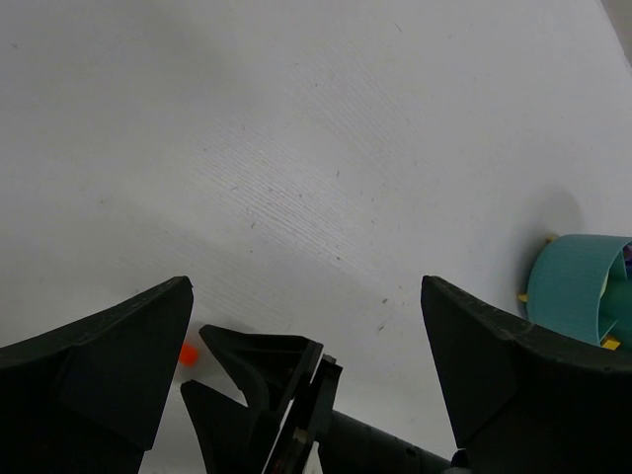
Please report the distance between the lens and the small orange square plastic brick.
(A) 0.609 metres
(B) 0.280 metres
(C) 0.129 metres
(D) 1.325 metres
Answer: B
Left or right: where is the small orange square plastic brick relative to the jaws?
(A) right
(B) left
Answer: B
